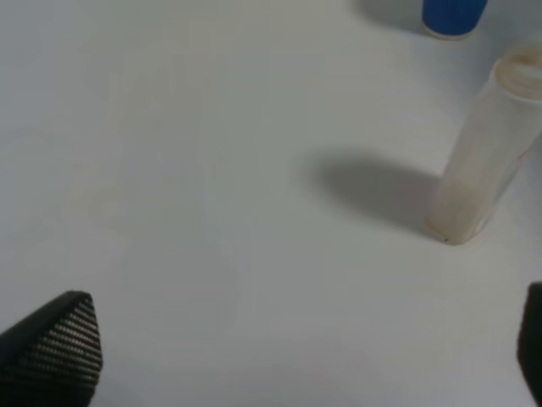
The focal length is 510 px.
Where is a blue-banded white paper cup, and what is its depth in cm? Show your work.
Position in the image: (449, 19)
Endpoints: (423, 19), (478, 19)
Size in pixels = 478 - 423 = 55 px
Actual size: about 5.3 cm
Depth = focal length * actual size / size in pixels = 510 * 5.3 / 55 = 49.1 cm
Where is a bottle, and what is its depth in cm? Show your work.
Position in the image: (503, 125)
Endpoints: (463, 126), (522, 158)
Size in pixels = sqrt((522 - 463)^2 + (158 - 126)^2) = 67 px
Actual size: about 3.9 cm
Depth = focal length * actual size / size in pixels = 510 * 3.9 / 67 = 29.7 cm
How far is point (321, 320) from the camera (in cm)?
34.3
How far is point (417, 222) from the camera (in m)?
0.393
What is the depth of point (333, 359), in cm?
32.6
